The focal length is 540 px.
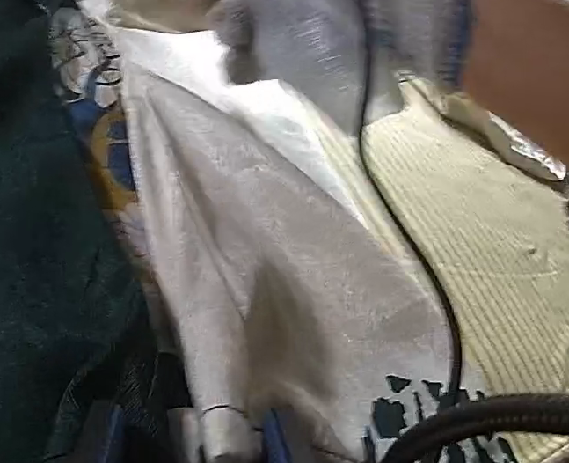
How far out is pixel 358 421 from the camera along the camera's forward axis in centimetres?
15.8

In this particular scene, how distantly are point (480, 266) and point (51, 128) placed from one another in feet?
0.775

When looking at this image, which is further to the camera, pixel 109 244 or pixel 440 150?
pixel 440 150

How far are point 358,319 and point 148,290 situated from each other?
0.074 metres

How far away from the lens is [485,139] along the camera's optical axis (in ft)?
1.702

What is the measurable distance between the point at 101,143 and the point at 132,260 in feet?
0.218

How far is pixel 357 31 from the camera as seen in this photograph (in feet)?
0.597

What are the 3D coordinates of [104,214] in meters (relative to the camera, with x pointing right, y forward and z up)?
(-0.060, 0.175, 0.006)

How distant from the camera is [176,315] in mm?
157

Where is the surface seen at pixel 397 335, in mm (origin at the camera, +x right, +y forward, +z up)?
(42, 191, -37)

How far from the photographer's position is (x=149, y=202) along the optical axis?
0.191 m

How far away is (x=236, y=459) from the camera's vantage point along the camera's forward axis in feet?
0.398

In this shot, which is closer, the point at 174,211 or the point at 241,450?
the point at 241,450

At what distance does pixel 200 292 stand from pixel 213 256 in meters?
0.017

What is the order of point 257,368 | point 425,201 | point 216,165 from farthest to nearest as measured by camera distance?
point 425,201
point 216,165
point 257,368

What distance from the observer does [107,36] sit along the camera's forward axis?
30.0 cm

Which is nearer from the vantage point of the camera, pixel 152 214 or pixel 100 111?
pixel 152 214

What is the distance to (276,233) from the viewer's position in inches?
7.76

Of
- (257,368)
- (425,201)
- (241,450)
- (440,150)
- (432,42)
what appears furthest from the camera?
(440,150)

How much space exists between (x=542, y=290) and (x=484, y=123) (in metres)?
0.232

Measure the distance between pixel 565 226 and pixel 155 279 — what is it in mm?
414

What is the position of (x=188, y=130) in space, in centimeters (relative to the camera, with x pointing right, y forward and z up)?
(-3.9, 22.1, 4.2)

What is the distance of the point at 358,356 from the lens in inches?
6.94
